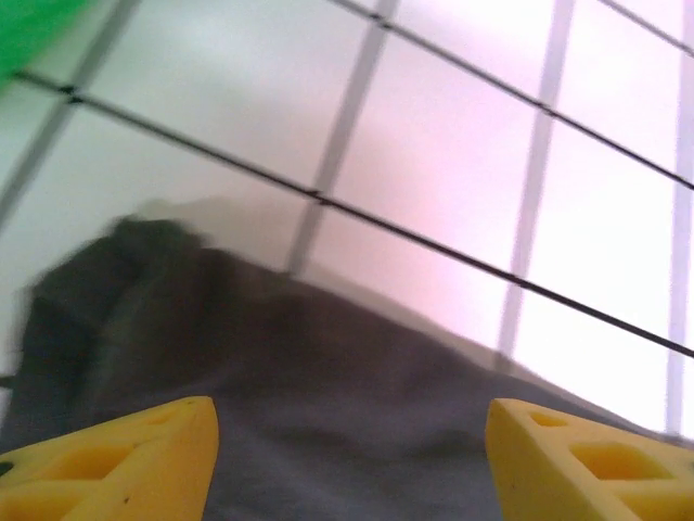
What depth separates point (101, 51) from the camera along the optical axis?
16.4 cm

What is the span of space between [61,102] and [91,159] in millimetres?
24

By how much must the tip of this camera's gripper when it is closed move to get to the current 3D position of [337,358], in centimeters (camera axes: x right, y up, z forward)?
(-0.4, -0.2, 6.9)

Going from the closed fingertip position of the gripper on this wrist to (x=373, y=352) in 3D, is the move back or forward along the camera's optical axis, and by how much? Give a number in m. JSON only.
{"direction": "forward", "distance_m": 0.074}

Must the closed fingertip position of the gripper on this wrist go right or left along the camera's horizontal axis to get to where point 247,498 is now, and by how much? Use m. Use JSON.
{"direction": "left", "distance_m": 0.034}

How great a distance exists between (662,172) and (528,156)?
9.4cm

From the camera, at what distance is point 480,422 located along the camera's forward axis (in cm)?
17.3

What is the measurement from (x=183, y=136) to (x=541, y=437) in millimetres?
156

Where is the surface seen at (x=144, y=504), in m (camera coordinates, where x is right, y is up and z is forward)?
(-0.030, -0.036, 0.063)

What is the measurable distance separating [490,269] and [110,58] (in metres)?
0.18

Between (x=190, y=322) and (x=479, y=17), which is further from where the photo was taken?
(x=479, y=17)

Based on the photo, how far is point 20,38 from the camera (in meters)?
0.15

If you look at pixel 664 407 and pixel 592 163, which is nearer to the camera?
pixel 664 407

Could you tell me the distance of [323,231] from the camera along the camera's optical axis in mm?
175

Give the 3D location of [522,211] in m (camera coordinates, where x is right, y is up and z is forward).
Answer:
(0.086, 0.025, 0.208)

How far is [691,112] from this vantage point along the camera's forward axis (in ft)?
0.86

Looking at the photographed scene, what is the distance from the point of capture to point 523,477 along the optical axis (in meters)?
0.08

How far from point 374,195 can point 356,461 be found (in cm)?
10.6

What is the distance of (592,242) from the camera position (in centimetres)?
21.7

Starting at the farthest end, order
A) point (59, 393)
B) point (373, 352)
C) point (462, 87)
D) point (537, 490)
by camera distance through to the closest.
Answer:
1. point (462, 87)
2. point (373, 352)
3. point (59, 393)
4. point (537, 490)

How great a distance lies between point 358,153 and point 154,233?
3.54 inches

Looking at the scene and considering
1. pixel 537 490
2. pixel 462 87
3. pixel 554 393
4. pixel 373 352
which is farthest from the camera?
pixel 462 87

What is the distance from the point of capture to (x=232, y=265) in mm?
160

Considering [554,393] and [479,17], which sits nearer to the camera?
[554,393]

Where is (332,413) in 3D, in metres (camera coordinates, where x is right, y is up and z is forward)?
(-0.005, -0.055, 0.157)

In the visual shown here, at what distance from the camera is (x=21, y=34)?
145 mm

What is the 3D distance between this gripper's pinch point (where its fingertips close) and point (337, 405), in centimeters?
6.7
